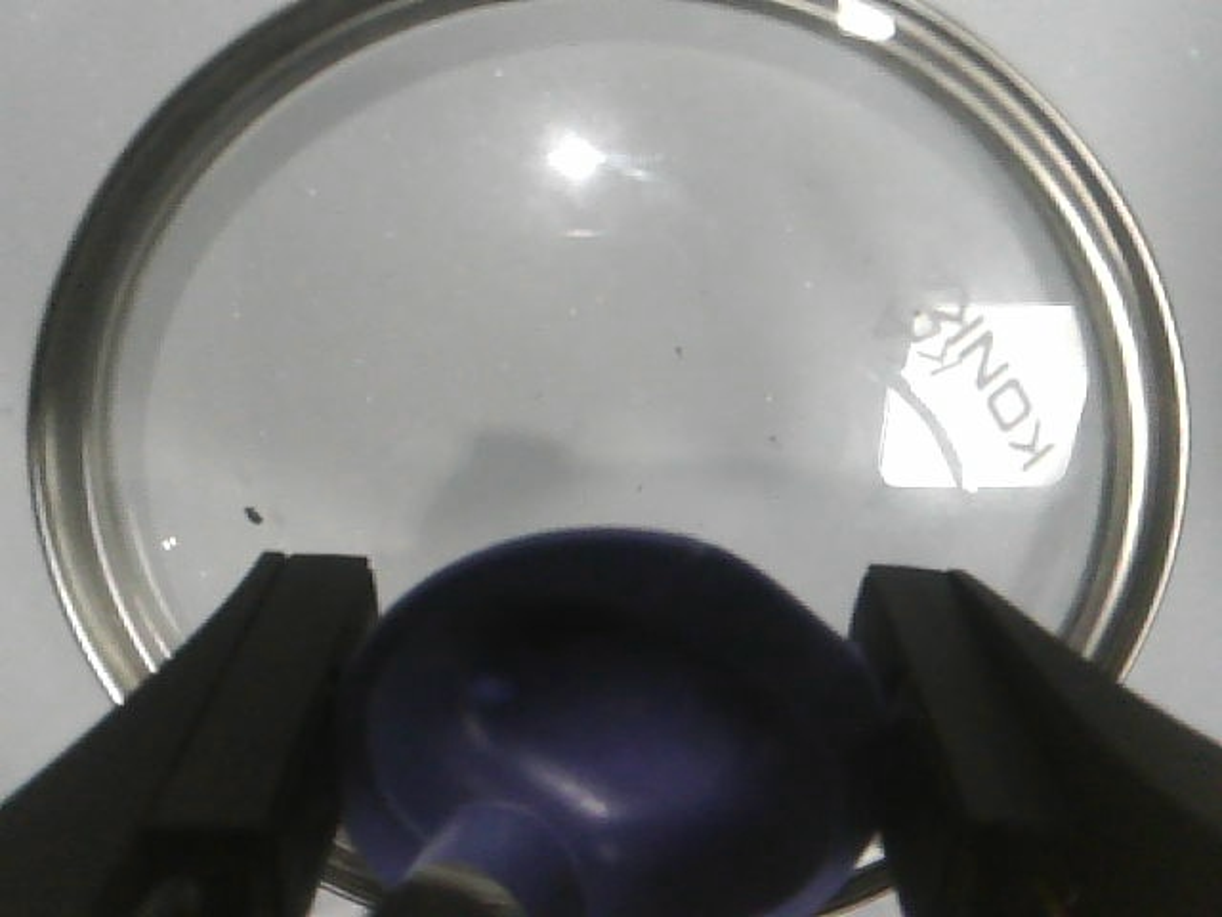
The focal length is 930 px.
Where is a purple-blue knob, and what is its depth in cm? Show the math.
Position in the image: (611, 728)
Endpoints: (348, 723), (875, 723)
Span in pixels = 875 - 348 = 527 px
Real span: about 5.2 cm
Distance from the camera = focal length * real span / span in pixels = 930 * 5.2 / 527 = 9.2 cm
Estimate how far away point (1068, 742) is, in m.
0.078
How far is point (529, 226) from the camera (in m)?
0.140
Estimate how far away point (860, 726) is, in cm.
9.2
